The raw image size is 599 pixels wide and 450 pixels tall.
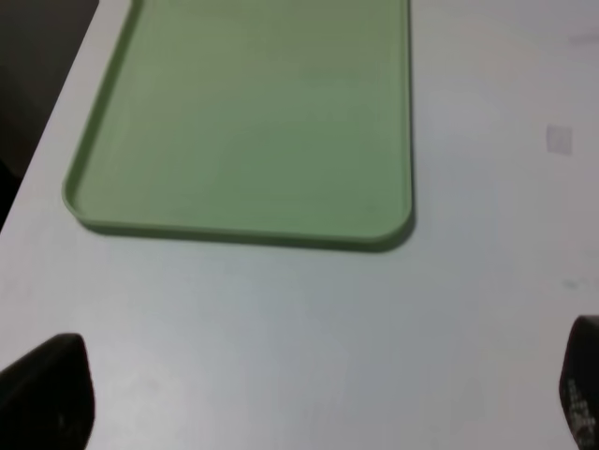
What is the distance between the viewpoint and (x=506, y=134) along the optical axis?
18.88 inches

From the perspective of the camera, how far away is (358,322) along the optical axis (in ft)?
1.276

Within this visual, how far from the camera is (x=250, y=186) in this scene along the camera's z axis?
45.1 centimetres

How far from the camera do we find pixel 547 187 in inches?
17.66

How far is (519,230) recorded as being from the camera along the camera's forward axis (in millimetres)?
428

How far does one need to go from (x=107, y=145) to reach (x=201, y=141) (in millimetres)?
78

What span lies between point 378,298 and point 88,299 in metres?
0.203

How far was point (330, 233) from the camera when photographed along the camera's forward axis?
1.372ft

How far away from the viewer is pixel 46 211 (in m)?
0.444

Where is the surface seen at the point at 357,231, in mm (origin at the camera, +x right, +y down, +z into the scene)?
(45, 7, 427)

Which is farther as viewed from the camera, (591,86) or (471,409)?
(591,86)

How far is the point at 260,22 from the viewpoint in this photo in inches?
22.11

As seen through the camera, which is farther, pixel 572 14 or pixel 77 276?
pixel 572 14

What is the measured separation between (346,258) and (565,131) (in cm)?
22.3

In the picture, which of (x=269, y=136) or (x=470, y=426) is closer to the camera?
(x=470, y=426)

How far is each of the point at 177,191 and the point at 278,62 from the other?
0.166 meters

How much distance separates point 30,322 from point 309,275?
7.65 inches

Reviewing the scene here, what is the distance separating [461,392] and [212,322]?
0.554 ft

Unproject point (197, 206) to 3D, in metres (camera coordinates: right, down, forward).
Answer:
(-0.079, -0.012, 0.442)

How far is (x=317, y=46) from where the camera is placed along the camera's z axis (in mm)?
540

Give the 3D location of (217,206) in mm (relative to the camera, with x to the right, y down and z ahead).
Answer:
(-63, -12, 441)
